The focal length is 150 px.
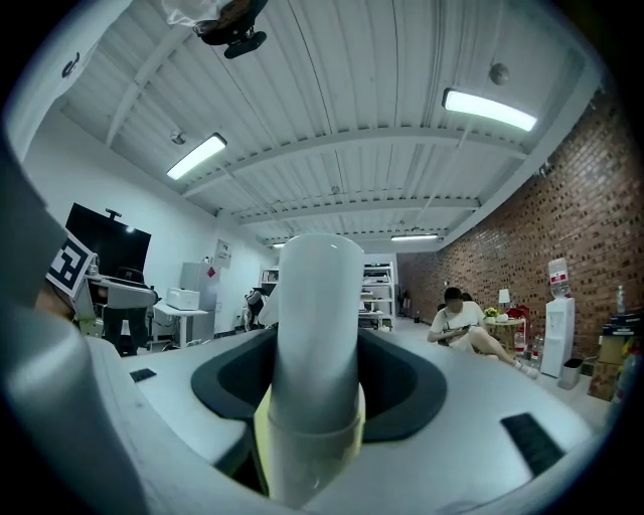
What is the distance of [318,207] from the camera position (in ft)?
10.085

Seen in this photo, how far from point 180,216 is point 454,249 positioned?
6.063 metres

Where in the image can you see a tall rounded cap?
(319,333)

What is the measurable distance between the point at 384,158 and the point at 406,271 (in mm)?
5614

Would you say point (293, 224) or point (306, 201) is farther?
point (293, 224)

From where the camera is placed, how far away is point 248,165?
5.980 ft

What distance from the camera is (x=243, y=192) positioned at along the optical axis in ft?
8.690

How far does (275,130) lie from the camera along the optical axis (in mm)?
1488

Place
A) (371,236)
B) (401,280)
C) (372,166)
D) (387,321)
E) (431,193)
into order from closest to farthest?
(372,166) < (431,193) < (387,321) < (371,236) < (401,280)

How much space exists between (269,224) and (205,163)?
2232 mm

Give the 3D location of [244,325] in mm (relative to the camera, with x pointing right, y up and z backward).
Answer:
(-1992, -1917, -3734)

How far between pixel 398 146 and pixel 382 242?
3.033 m

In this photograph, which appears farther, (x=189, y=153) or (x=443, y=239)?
(x=443, y=239)

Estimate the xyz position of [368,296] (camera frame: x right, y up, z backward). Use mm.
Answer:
(1284, -1017, -3616)

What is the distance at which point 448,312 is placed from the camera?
50.56 inches

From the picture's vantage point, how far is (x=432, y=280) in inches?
163.21

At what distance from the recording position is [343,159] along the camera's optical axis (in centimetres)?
191.0

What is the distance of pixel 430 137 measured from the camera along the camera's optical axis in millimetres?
1207
